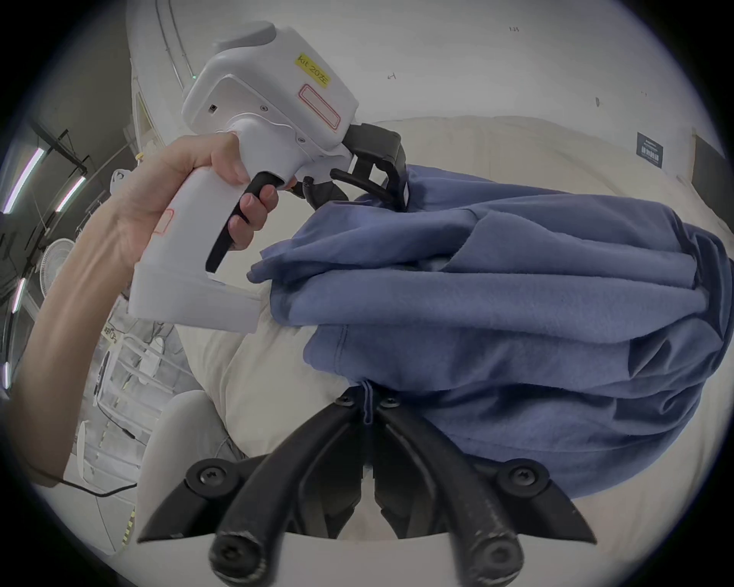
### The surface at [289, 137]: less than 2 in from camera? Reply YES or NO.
NO

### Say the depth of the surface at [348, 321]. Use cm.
11.1

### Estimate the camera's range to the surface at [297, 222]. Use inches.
10.6

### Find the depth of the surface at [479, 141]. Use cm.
32.3

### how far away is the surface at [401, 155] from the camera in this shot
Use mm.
151

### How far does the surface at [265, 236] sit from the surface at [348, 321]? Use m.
0.234

